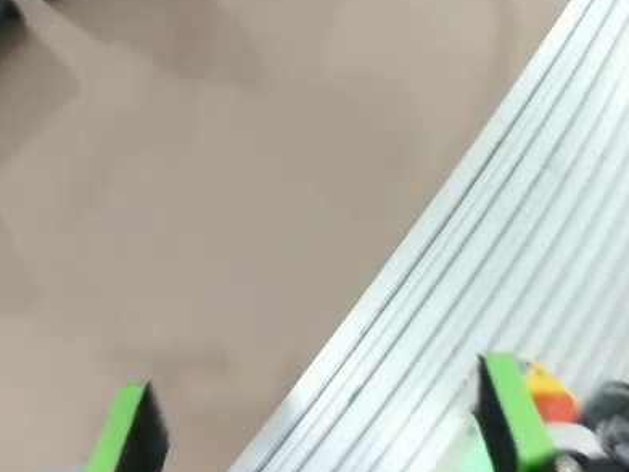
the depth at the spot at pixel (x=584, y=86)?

0.682 meters

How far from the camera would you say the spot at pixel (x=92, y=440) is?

0.387 meters

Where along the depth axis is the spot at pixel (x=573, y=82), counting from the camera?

0.679 meters

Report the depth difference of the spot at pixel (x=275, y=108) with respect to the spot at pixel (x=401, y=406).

-0.127 meters

